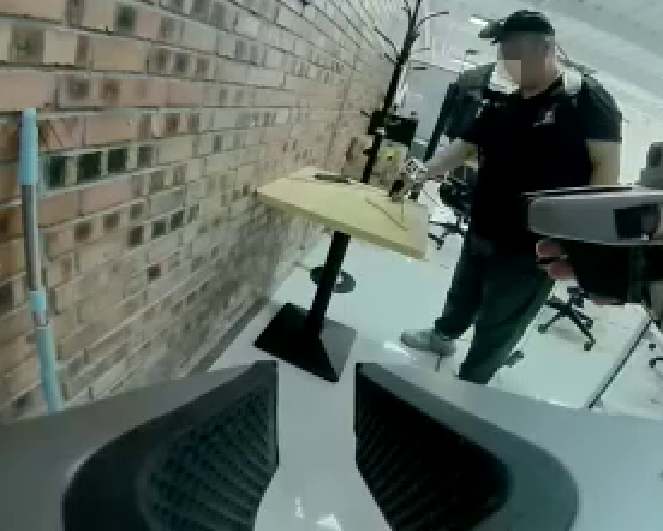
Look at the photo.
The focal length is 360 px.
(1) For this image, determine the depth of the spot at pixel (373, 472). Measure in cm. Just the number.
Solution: 10.0
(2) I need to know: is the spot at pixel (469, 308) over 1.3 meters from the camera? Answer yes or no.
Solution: Yes
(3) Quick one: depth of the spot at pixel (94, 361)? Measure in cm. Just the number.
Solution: 72.4
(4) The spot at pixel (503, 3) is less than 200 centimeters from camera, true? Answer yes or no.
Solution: No
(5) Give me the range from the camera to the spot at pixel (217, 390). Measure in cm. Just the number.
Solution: 8.5
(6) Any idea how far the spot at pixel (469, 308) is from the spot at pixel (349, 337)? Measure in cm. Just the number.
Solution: 61.1
